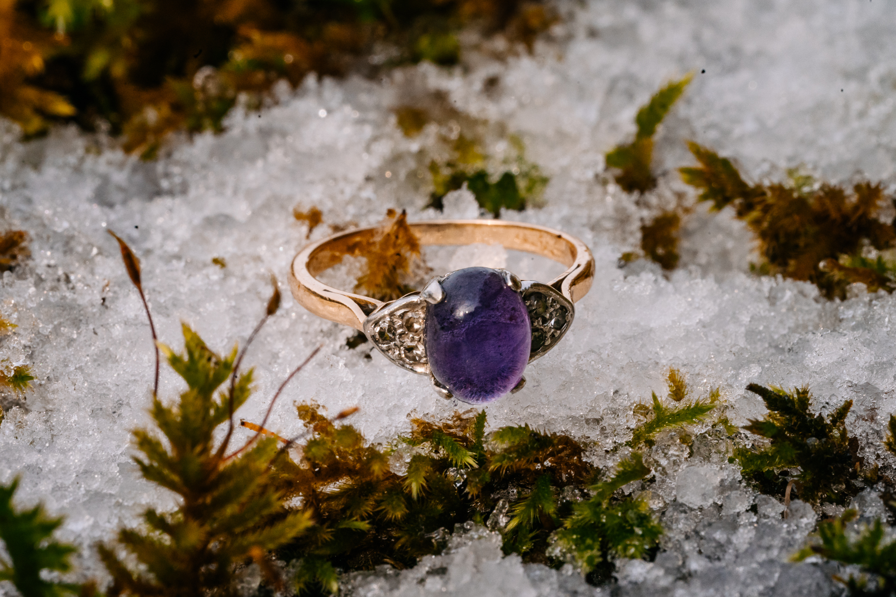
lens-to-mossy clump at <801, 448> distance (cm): 4.9
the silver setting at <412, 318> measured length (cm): 1.4
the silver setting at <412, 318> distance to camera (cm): 5.4
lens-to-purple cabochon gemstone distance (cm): 5.1
